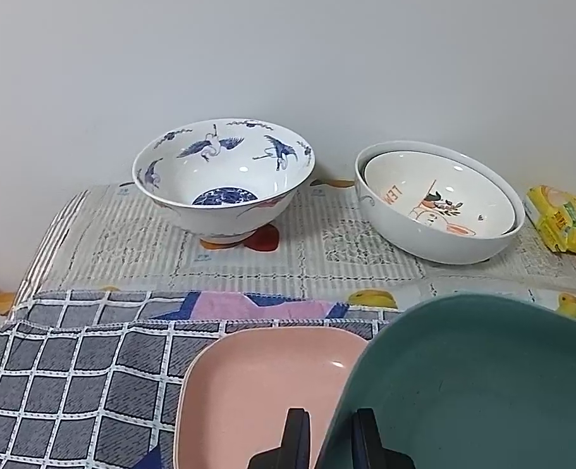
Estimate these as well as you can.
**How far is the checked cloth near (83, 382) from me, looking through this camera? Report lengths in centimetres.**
About 25.5 centimetres.

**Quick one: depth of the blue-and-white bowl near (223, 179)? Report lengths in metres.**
Roughly 0.453 metres from the viewpoint.

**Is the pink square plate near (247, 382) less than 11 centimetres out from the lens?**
Nope

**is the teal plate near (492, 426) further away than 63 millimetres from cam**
Yep

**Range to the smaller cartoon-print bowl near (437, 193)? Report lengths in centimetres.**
Roughly 47.2 centimetres.

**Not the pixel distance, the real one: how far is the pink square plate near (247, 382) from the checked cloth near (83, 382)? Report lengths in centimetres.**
Roughly 13.2 centimetres in a straight line.

